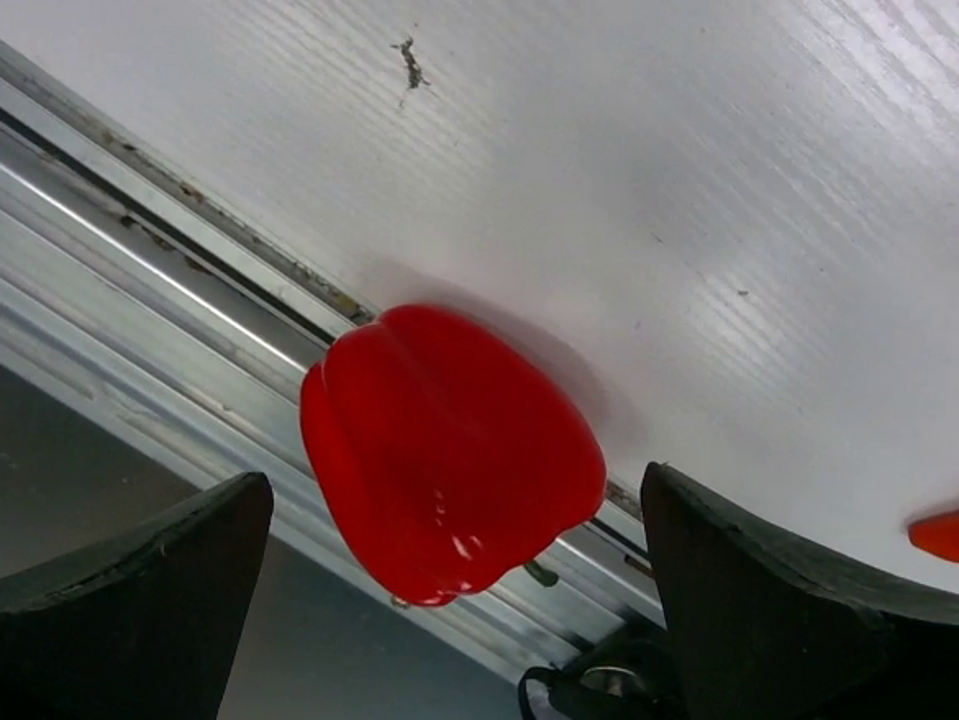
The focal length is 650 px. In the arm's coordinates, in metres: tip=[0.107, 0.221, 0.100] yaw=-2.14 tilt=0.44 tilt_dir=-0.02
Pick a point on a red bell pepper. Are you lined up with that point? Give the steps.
Red bell pepper: pixel (441, 451)
Going straight down, the gripper lands at: (497, 390)
Gap right in the picture ≈ -0.011 m
Gap up in the picture ≈ -0.011 m
Picture right, in the arm's axes = (cos(yaw), sin(yaw)) = (cos(-2.14), sin(-2.14)) = (-0.539, -0.842)
Picture up, in the arm's axes = (-sin(yaw), cos(yaw)) = (0.842, -0.539)
Move = gap right × picture right + gap up × picture up = -0.011 × (-0.539, -0.842) + (-0.011) × (0.842, -0.539) = (-0.003, 0.015) m
Target = tip + move = (0.107, 0.221) + (-0.003, 0.015) = (0.104, 0.236) m
Distance to move = √((-0.003)² + 0.015²) = 0.015 m
Lined up (within 0.02 m)? 0.015 < 0.02, so yes
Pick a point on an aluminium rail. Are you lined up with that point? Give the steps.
Aluminium rail: pixel (113, 296)
Going straight down, the gripper lands at: (497, 390)
Gap right in the picture ≈ -0.152 m
Gap up in the picture ≈ 0.009 m
Picture right, in the arm's axes = (cos(yaw), sin(yaw)) = (cos(-2.14), sin(-2.14)) = (-0.539, -0.842)
Picture up, in the arm's axes = (-sin(yaw), cos(yaw)) = (0.842, -0.539)
Move = gap right × picture right + gap up × picture up = -0.152 × (-0.539, -0.842) + 0.009 × (0.842, -0.539) = (0.090, 0.123) m
Target = tip + move = (0.107, 0.221) + (0.090, 0.123) = (0.197, 0.344) m
Distance to move = √(0.090² + 0.123²) = 0.152 m
Lined up (within 0.02 m)? 0.152 ≥ 0.02, so no
